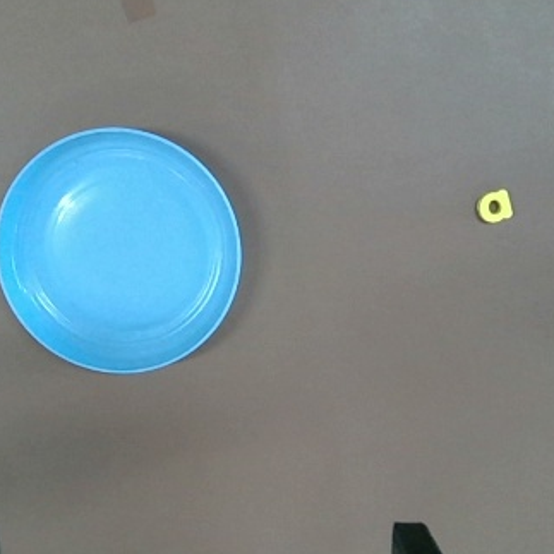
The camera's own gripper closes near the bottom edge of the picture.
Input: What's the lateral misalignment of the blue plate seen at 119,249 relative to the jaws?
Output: left by 3.6 inches
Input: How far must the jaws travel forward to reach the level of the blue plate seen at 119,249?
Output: around 15.3 inches
